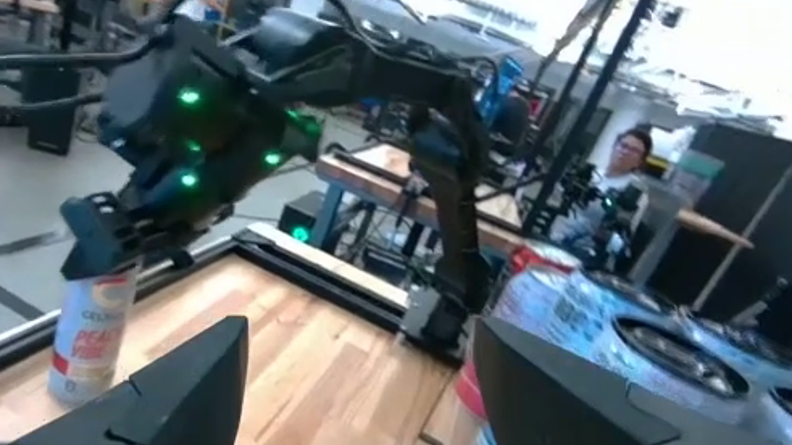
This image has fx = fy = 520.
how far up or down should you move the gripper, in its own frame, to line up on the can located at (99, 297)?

Move 0.130 meters down.

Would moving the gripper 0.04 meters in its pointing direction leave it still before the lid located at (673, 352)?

yes

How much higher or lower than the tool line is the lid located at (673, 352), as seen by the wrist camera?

Target offset 0.058 meters down.

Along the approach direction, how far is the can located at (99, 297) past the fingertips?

The can located at (99, 297) is 0.300 meters ahead.

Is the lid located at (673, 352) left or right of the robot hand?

Right, judging by the image.

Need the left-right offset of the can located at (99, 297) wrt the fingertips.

0.196 meters left.

